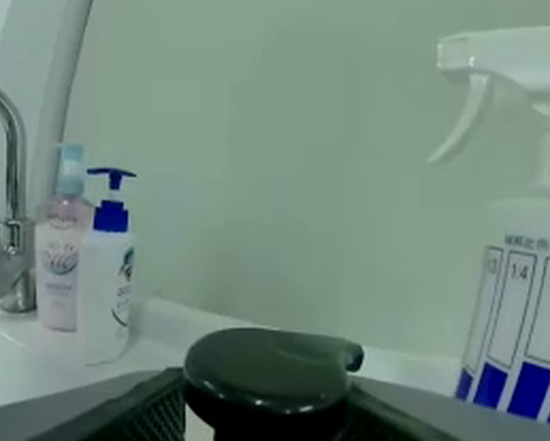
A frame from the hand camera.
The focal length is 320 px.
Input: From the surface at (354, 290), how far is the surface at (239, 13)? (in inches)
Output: 19.1 in
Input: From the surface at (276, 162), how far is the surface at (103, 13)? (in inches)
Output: 20.2 in
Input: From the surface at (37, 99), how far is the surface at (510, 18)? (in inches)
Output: 33.5 in
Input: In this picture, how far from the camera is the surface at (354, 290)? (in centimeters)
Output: 46.0 cm
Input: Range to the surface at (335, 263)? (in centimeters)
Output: 46.6 cm
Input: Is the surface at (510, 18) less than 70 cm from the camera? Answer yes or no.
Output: yes
